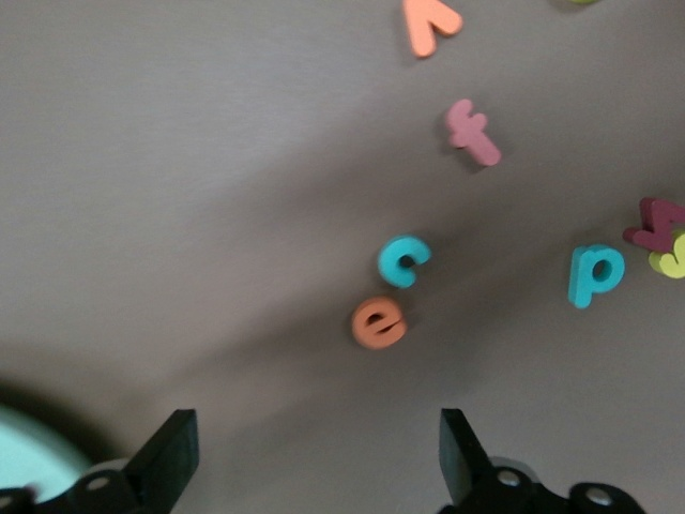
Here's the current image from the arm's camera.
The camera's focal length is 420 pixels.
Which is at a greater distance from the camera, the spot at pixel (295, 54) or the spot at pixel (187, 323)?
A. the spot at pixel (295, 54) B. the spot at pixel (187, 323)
B
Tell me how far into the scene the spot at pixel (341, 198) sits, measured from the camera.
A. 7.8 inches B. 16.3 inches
A
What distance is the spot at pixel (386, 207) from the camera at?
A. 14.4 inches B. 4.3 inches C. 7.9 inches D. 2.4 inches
C
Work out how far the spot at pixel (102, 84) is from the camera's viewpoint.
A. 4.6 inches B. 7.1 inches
B
